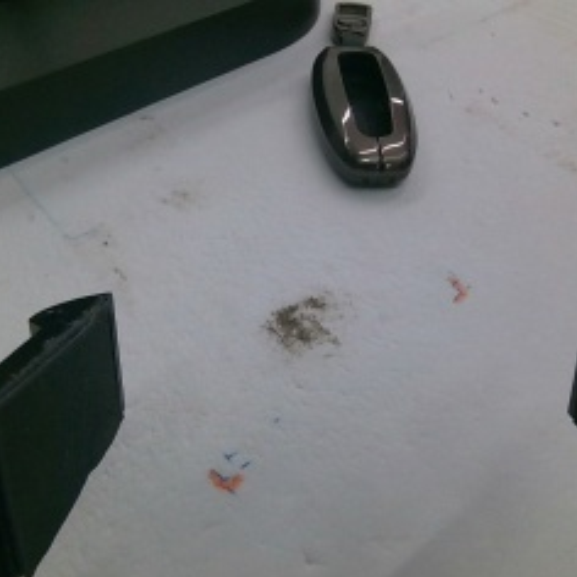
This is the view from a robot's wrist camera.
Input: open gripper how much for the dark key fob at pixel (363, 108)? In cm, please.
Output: 4.0 cm.
